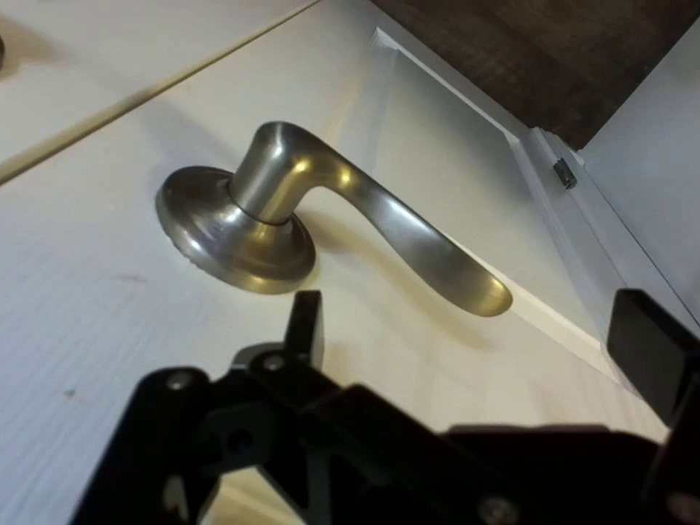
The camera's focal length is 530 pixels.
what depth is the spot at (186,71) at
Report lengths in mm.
304 mm

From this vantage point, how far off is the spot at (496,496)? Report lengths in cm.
7.1 cm

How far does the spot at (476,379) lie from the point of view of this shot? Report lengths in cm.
25.3 cm

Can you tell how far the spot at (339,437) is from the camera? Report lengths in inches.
3.4 in

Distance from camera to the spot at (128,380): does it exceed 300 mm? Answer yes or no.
No

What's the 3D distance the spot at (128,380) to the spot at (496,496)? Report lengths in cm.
10.8 cm

